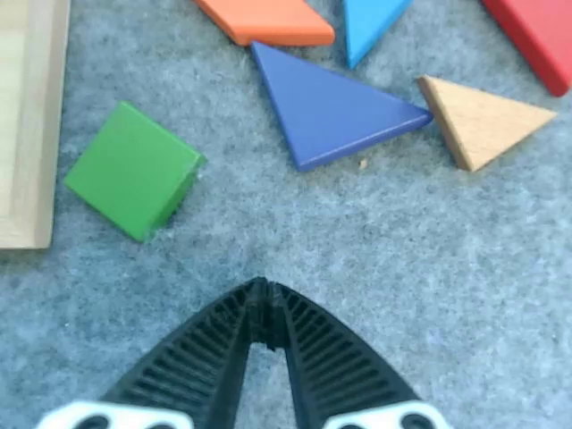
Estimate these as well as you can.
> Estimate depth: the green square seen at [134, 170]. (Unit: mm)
~133 mm
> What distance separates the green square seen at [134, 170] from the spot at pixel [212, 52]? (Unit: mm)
~52 mm
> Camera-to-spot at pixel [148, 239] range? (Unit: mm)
~134 mm
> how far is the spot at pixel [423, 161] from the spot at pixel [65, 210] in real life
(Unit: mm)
~126 mm
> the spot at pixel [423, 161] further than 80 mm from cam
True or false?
true
